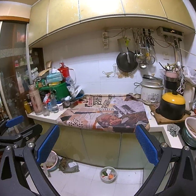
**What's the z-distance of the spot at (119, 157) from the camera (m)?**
Estimated at 0.781m.

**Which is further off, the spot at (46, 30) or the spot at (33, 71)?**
I think the spot at (33, 71).

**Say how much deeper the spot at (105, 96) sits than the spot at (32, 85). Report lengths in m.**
The spot at (105, 96) is 0.372m farther back.

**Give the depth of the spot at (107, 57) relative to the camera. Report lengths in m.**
About 0.991m from the camera.

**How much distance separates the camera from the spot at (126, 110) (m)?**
0.805m or so.

